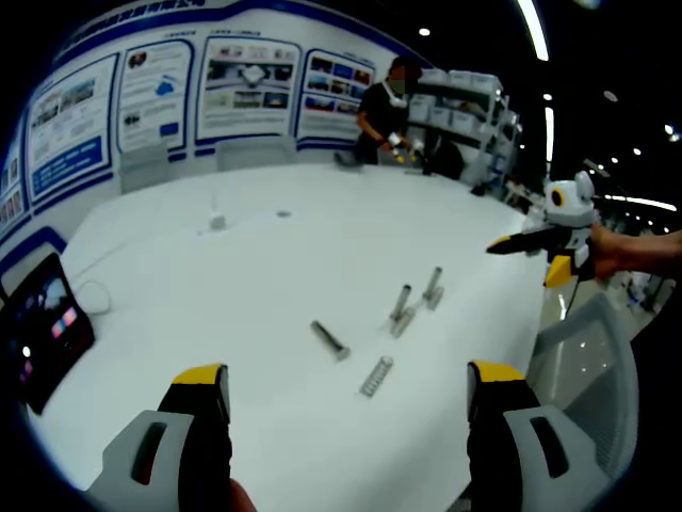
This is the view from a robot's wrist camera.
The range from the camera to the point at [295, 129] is 201.0cm.
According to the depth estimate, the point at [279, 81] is 158.3cm from the camera.
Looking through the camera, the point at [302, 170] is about 100.5cm away.
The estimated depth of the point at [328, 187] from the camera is 79.5cm.
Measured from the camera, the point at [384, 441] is 16.4cm away.
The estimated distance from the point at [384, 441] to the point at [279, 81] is 243.9cm.
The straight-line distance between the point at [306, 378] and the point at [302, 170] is 98.0cm.
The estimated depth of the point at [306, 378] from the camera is 21.5cm.
